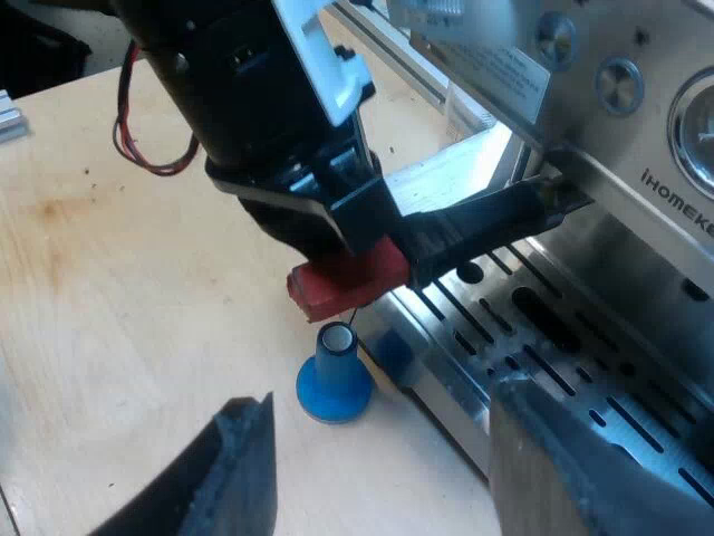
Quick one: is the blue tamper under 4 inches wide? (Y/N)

Y

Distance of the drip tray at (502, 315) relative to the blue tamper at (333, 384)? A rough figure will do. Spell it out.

five inches

